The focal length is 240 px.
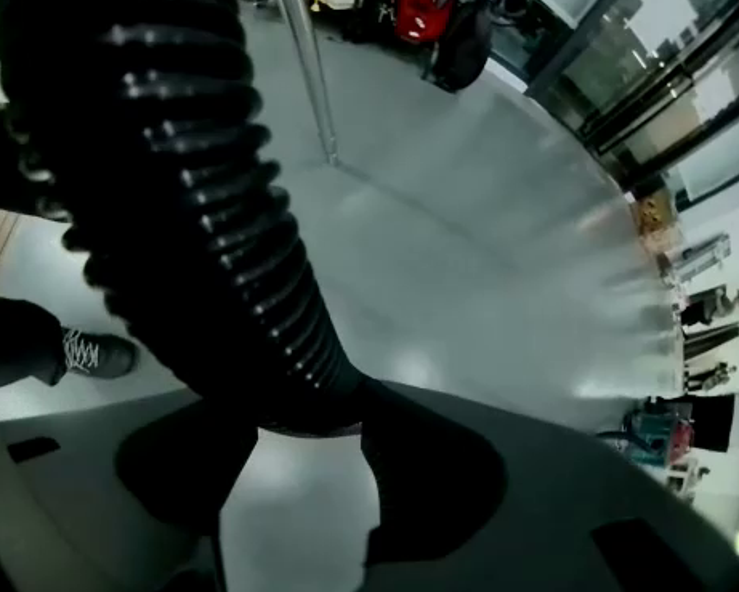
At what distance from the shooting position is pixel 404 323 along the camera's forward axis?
67.4 cm

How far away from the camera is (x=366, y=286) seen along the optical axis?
2.131ft

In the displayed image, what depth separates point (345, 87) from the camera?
30.27 inches

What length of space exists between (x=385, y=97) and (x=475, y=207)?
588mm

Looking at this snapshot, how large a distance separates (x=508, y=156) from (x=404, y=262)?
3.078ft

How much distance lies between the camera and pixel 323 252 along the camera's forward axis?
0.618 m

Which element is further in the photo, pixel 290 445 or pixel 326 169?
pixel 326 169

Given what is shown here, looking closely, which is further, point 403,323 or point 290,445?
point 403,323

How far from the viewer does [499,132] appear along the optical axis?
3.667 feet

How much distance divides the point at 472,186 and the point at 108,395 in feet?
4.394

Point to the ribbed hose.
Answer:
[175, 153]

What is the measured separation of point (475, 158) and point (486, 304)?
0.638m

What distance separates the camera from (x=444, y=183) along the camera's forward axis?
33.12 inches

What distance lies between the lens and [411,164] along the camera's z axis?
0.799 meters

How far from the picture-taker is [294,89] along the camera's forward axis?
0.678 m

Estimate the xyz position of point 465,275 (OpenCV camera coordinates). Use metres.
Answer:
(0.312, -0.062, 0.790)

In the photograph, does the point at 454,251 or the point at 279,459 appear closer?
the point at 279,459

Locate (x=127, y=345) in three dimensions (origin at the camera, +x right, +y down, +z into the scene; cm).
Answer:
(-56.2, 14.3, 40.2)
